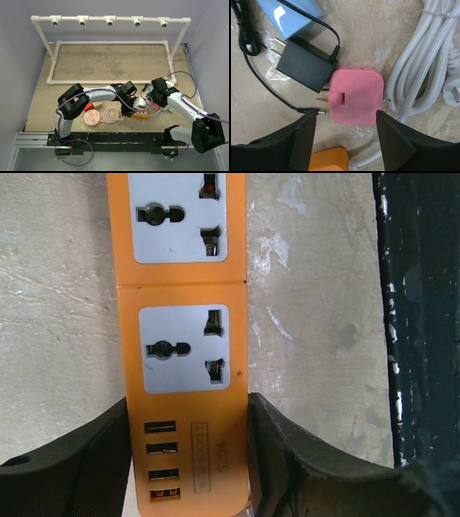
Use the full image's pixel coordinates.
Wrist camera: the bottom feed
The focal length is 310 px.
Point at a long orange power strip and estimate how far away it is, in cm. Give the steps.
Position in the image: (180, 281)
Endpoints: (122, 345), (247, 344)
Size in pixels = √((247 − 122)² + (345 − 344)²) = 125 px
Real size ≈ 4.8 cm
Depth = focal length × real size ÷ size in pixels = 310 × 4.8 ÷ 125 = 11.9 cm
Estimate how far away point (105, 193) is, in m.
0.13
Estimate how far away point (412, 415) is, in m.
0.19
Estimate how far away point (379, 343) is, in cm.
17.5
